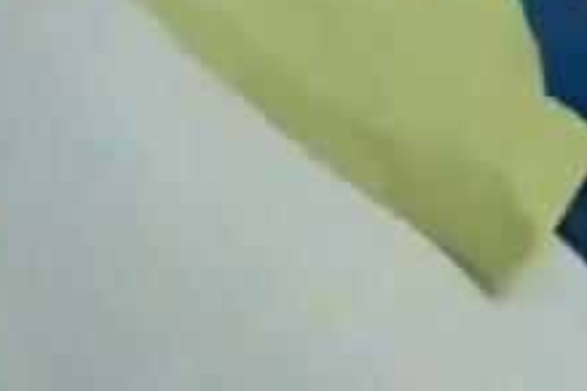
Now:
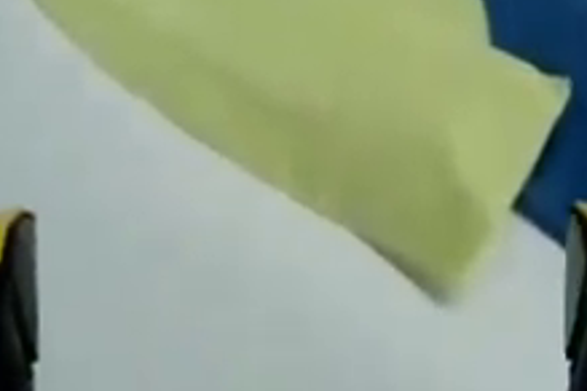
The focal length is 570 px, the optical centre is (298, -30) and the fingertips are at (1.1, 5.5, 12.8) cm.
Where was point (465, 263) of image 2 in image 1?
[516, 269]
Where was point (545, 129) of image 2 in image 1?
[585, 170]
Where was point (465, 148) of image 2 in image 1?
[519, 176]
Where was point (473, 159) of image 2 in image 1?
[525, 186]
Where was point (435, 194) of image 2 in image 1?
[496, 211]
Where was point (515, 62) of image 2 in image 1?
[564, 111]
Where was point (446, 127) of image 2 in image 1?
[503, 157]
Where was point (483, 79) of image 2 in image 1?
[536, 121]
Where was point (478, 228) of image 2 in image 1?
[527, 241]
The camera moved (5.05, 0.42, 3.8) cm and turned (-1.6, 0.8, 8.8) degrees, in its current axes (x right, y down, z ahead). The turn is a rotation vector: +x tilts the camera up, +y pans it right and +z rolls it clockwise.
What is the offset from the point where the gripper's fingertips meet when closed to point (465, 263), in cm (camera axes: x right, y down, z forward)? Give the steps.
Same point in image 1: (516, 269)
Lens distortion: too large to triangulate
Estimated depth ~ 17.8 cm
Right of the camera ~ 5.9 cm
Down from the camera ~ 10.5 cm
Offset = (right, down, depth) - fingertips = (5.9, 10.5, 17.8) - (1.1, 5.5, 12.8) = (4.8, 5.0, 5.0) cm
If I closed now, would that point be between the fingertips? no
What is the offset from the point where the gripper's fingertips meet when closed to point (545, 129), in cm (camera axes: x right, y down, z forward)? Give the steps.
Same point in image 1: (585, 170)
Lens distortion: too large to triangulate
Estimated depth ~ 21.1 cm
Right of the camera ~ 10.1 cm
Down from the camera ~ 6.5 cm
Offset = (right, down, depth) - fingertips = (10.1, 6.5, 21.1) - (1.1, 5.5, 12.8) = (9.0, 1.0, 8.3) cm
If I closed now, would that point be between the fingertips? no
